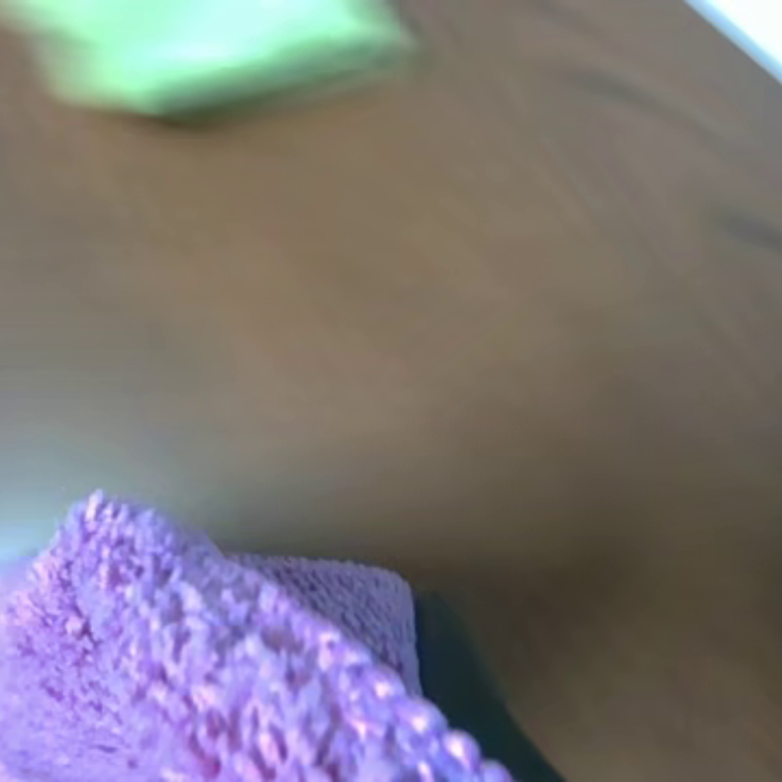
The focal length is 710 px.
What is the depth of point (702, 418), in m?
0.33
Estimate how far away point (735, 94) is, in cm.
38.3
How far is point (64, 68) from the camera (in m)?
0.35
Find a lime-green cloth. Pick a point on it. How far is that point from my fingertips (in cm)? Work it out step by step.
Where the fingertips would meet: pixel (391, 647), depth: about 9.5 cm
Lime-green cloth: pixel (170, 57), depth: about 32.3 cm
Ahead = object depth - fingertip depth = 32.3 - 9.5 = 22.8 cm
Right of the fingertips: about -10.2 cm
Down from the fingertips: about -18.7 cm
Distance = sqrt(ahead^2 + right^2 + down^2) = sqrt(22.8^2 + (-10.2)^2 + (-18.7)^2) = 31.2 cm
